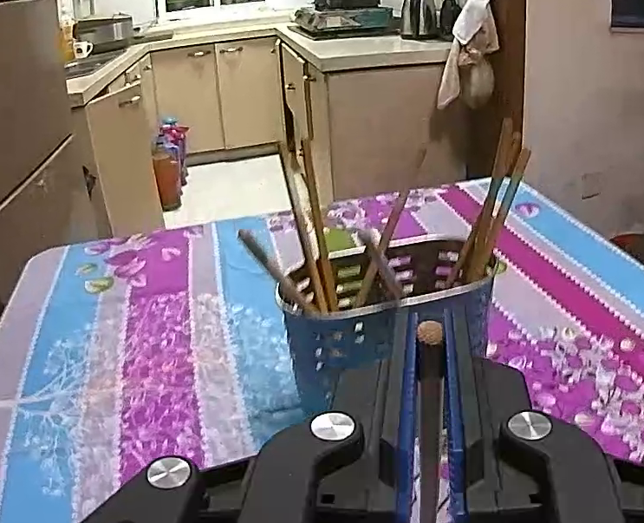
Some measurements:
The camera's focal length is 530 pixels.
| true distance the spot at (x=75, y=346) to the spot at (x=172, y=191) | 2.210 m |
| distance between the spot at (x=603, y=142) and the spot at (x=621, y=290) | 1.391 m |
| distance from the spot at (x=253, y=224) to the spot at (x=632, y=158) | 1.622 m |
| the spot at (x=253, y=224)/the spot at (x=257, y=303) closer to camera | The spot at (x=257, y=303) |
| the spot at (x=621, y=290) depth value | 0.525 m |
